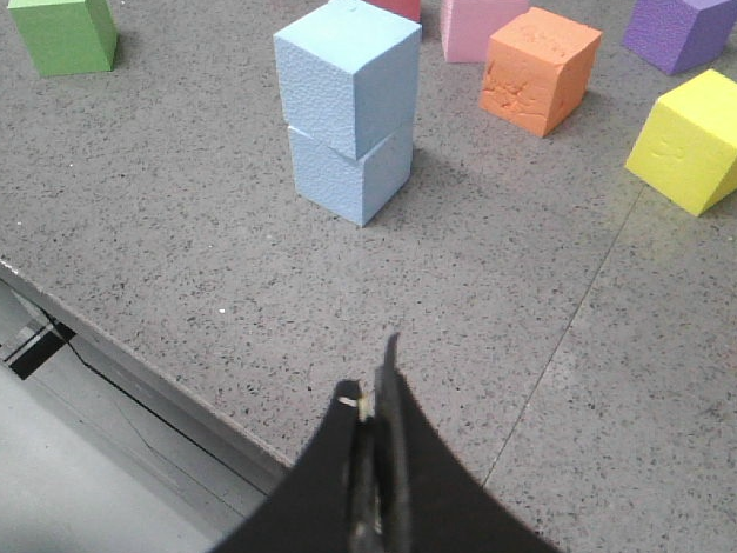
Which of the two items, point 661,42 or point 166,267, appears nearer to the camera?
point 166,267

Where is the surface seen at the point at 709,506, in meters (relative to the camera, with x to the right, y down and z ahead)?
(0.163, 0.110, 0.283)

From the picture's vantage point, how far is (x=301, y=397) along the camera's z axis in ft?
1.03

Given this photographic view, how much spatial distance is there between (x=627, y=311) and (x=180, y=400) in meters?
0.27

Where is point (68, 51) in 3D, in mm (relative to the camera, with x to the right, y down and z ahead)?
(-249, -187, 478)

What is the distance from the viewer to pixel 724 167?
365 mm

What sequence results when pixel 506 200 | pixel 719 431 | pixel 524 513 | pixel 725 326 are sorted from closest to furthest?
pixel 524 513 → pixel 719 431 → pixel 725 326 → pixel 506 200

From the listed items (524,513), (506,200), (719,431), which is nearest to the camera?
(524,513)

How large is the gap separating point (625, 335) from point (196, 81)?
38.5cm

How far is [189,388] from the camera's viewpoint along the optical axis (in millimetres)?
318

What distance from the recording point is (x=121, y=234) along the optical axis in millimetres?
385

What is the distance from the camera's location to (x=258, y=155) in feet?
1.42

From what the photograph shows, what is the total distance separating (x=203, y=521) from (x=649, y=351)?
94.8cm

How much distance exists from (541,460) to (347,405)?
0.742 feet

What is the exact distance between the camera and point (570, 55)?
0.40 metres

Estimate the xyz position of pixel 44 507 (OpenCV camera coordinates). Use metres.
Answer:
(-0.598, 0.425, 1.077)

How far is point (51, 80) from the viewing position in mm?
488

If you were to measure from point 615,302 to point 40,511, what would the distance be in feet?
3.67

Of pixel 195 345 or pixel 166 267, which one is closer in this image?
pixel 195 345

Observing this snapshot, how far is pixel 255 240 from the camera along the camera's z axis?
38.2 centimetres

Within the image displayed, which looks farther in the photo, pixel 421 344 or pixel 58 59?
pixel 58 59

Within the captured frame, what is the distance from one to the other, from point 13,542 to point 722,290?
118.5cm

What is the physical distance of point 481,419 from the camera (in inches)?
12.13
